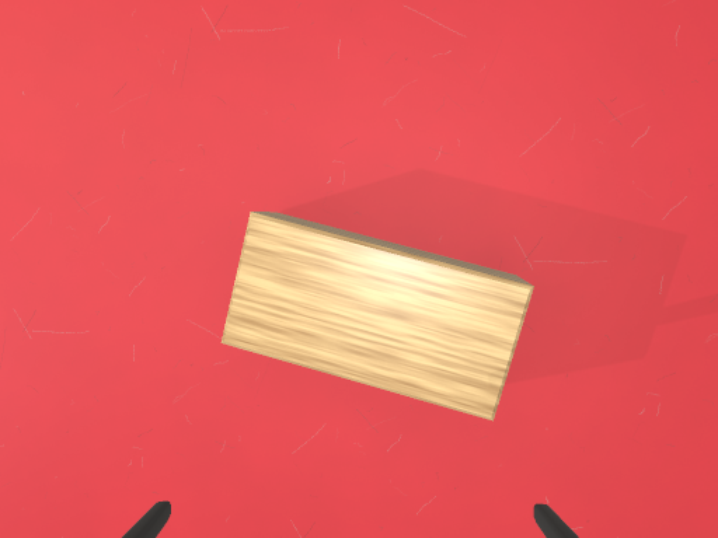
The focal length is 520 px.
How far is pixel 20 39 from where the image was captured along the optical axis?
21.8cm

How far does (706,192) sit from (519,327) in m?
0.093

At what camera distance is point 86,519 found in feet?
0.785

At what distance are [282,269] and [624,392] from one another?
14.3cm

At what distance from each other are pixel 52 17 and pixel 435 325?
201 mm

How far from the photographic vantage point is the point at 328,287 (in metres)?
0.179

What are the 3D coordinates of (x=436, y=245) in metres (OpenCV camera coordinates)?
(0.031, -0.009, 0.208)

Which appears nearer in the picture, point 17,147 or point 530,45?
point 530,45

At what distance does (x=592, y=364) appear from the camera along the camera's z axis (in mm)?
206

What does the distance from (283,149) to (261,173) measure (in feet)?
0.044

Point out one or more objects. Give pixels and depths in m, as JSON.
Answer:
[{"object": "block", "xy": [376, 313], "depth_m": 0.178}]

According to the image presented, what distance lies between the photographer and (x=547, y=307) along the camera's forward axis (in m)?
0.206

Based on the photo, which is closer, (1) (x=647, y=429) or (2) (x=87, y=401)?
(1) (x=647, y=429)

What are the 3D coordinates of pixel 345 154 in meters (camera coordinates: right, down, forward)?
(-0.005, -0.046, 0.208)

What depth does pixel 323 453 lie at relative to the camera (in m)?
0.223

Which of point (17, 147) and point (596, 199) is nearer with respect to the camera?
point (596, 199)

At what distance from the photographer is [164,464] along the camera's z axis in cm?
23.2

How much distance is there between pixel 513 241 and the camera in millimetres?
204
